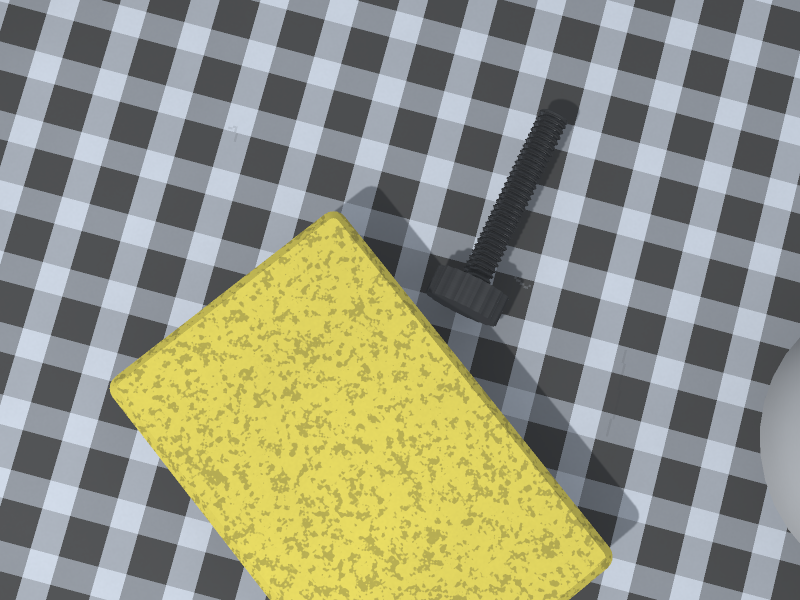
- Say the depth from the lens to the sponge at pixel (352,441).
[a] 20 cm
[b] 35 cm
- [b]
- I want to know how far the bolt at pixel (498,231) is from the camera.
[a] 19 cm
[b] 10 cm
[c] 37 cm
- [c]
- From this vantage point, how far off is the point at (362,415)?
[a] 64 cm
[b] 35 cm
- [b]
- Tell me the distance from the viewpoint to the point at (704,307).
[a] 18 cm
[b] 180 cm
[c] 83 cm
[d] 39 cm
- [d]
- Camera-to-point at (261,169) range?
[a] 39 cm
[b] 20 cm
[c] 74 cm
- [a]
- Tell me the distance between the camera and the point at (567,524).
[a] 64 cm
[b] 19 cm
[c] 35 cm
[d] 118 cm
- [c]
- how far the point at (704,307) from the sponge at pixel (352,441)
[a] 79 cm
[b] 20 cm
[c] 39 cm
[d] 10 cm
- [d]
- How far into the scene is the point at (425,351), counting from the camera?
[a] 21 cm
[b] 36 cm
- [b]
